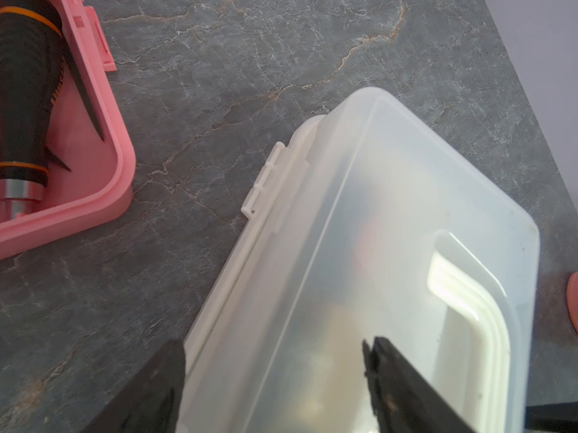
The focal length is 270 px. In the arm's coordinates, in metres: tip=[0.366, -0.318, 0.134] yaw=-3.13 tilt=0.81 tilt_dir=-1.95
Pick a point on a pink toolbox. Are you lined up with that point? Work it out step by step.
Pink toolbox: at (10, 233)
Going straight down, the gripper lands at: (214, 317)
Error right in the image ~ -0.102 m
Error up in the image ~ 0.043 m
Image right, in the arm's axes = (cos(yaw), sin(yaw)) = (cos(-3.13), sin(-3.13)) = (-1.000, -0.012)
Image up, in the arm's axes = (-sin(yaw), cos(yaw)) = (0.012, -1.000)
Move = error right * image right + error up * image up = -0.102 * (-1.000, -0.012) + 0.043 * (0.012, -1.000) = (0.103, -0.042) m
New position = tip + move = (0.366, -0.318) + (0.103, -0.042) = (0.469, -0.360) m
Length of the move = sqrt(0.103**2 + (-0.042)**2) = 0.111 m
Lined up (within 0.02 m)? 0.111 >= 0.02, so no
